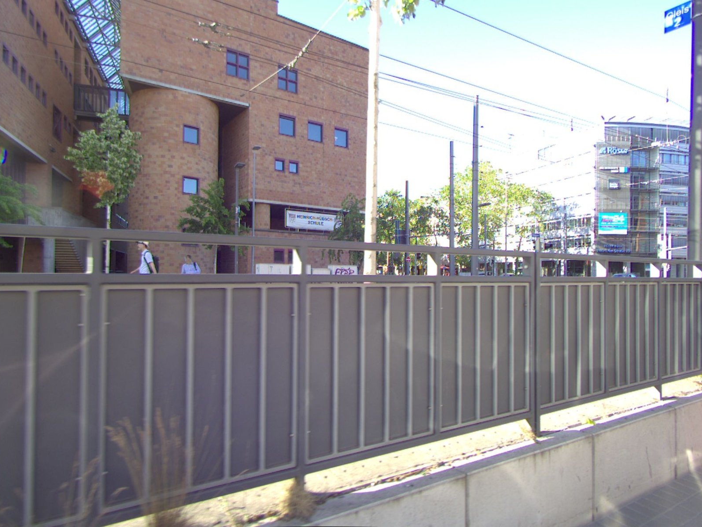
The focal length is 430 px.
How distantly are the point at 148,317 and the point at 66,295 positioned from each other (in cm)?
343

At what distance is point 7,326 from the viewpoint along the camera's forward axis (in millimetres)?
8706

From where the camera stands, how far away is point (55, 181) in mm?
34261

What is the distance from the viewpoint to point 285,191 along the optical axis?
32.8m

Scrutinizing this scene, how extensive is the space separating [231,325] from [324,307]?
140 inches

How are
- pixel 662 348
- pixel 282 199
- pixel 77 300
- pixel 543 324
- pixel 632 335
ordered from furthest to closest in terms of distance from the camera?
1. pixel 282 199
2. pixel 77 300
3. pixel 662 348
4. pixel 632 335
5. pixel 543 324

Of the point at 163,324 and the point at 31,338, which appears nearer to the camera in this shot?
the point at 31,338

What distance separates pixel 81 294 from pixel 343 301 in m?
7.68

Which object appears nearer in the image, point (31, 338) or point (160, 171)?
point (31, 338)

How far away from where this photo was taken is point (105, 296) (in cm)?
1172

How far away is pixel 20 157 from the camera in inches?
1067

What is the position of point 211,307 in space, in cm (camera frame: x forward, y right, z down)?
(1123, -370, 112)

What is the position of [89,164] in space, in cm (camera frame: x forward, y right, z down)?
(1138, -713, -258)

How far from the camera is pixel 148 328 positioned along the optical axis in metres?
9.62

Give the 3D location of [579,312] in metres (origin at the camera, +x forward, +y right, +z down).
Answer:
(2.67, 1.36, 0.28)

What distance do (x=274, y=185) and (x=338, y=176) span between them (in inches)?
237

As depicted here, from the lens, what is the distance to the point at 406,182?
4949 centimetres

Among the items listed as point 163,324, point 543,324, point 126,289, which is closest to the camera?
point 543,324

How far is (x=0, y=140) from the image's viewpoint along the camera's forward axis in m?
23.6

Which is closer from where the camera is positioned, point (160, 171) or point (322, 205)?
point (160, 171)

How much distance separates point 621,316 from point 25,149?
3229cm

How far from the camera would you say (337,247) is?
30214mm

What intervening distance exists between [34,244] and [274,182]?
1671cm
